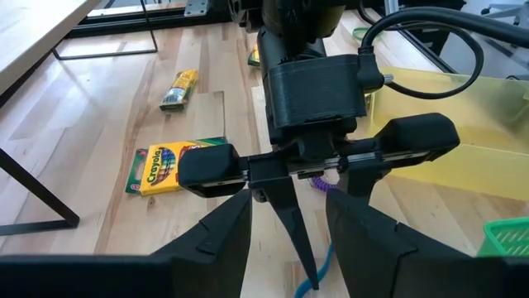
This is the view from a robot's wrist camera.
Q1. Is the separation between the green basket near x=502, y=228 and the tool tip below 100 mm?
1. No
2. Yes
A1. 1.

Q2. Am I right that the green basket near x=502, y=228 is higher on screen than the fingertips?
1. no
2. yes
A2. 1.

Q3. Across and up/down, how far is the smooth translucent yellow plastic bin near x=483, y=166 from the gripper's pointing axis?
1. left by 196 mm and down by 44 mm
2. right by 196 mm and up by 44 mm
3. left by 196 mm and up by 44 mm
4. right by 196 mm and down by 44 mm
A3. 4.

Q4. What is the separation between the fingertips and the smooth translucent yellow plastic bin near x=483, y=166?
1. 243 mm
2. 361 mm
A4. 1.

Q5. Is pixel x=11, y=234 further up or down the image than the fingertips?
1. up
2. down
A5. 2.

